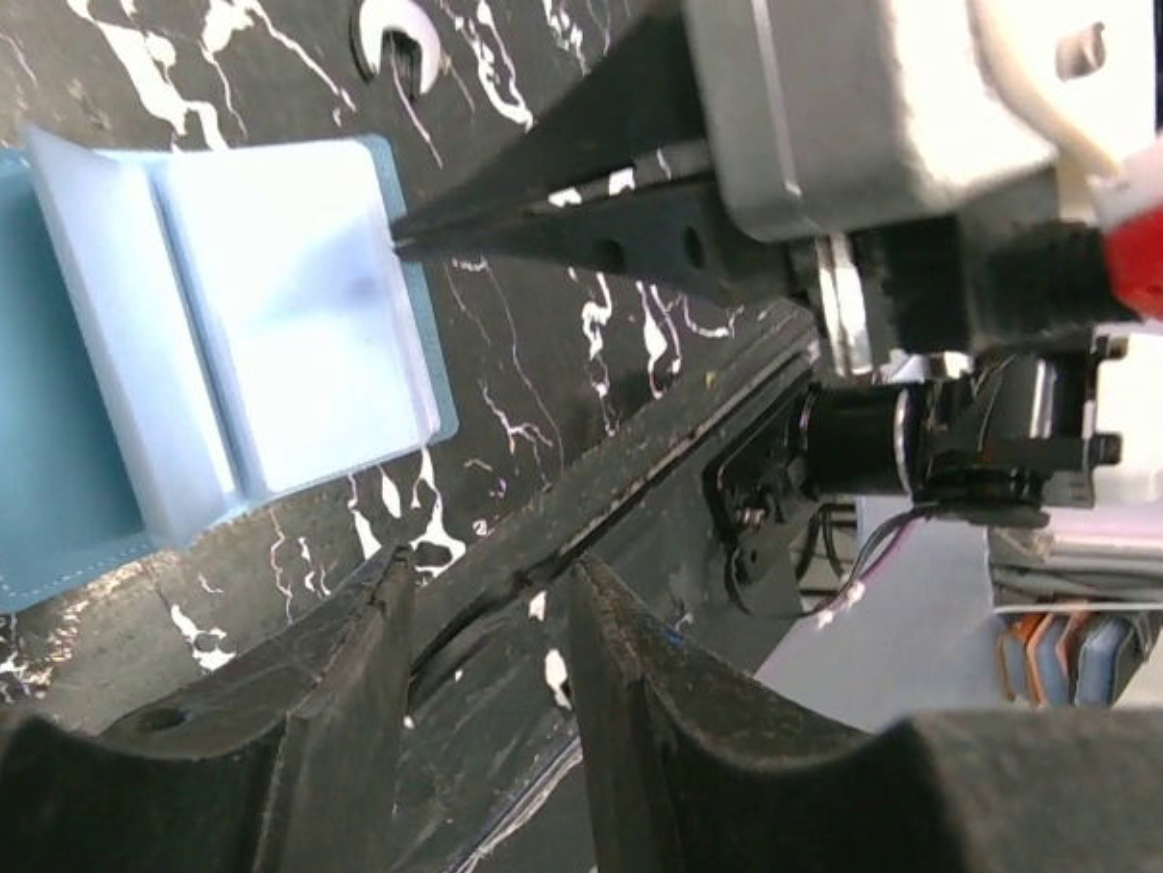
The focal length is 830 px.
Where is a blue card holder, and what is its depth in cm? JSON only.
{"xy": [127, 418], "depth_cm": 19.4}
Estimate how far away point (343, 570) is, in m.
0.273
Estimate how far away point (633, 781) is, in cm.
7.9
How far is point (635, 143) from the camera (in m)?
0.152
